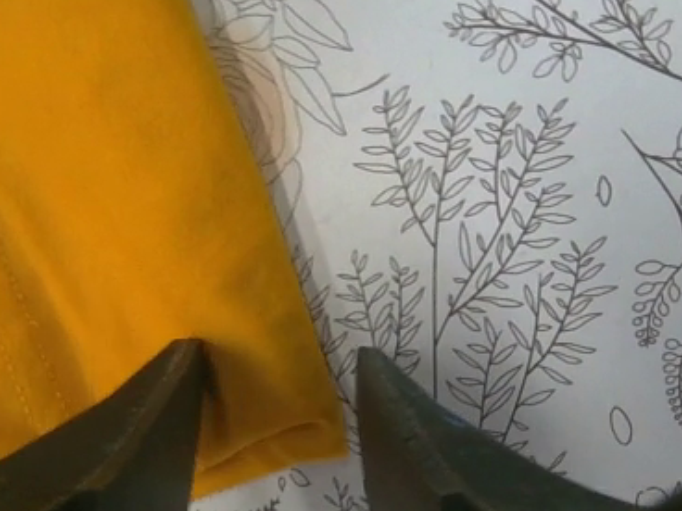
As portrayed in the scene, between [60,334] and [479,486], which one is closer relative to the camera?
[479,486]

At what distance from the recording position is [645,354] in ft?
0.484

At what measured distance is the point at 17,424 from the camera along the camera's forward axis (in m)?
0.156

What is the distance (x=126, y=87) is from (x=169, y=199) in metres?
0.024

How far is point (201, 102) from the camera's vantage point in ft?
0.476

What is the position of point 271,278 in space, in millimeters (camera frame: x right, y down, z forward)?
(-14, 5, 148)

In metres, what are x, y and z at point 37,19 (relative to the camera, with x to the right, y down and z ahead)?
(-0.062, -0.049, 0.145)

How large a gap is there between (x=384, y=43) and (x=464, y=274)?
0.165 ft

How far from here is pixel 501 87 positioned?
5.83 inches

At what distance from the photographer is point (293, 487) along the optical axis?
0.532ft

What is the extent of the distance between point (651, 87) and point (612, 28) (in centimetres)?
1.4

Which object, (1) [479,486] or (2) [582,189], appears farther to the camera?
(2) [582,189]

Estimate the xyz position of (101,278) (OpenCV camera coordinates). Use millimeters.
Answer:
(-52, 5, 154)

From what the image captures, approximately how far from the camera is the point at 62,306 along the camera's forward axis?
0.157 meters

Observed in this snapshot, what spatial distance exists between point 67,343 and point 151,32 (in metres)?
0.070

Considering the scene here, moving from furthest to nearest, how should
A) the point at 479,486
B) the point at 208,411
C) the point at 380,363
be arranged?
the point at 208,411 → the point at 380,363 → the point at 479,486

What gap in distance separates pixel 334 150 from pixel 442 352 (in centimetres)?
4.8

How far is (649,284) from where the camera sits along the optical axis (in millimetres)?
146

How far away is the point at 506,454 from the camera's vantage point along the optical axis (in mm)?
91

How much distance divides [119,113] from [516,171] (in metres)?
0.081

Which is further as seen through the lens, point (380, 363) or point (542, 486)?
point (380, 363)

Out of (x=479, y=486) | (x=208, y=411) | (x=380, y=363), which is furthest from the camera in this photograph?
(x=208, y=411)

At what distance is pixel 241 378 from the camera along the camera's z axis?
14.7 cm
